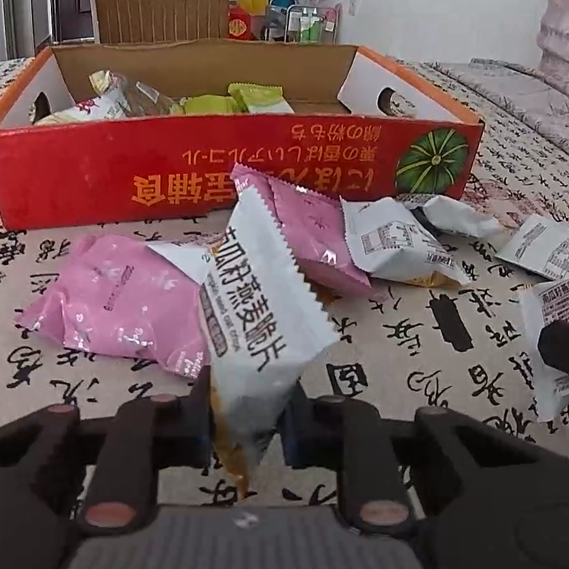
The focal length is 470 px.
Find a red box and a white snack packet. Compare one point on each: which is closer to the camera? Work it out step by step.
Red box: pixel (144, 166), depth: about 25.9 cm
White snack packet: pixel (388, 243), depth: about 23.2 cm
Depths: 23.2 < 25.9
Closer: white snack packet
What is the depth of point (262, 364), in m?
0.096
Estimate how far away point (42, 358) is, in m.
0.194
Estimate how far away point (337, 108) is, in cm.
47.7
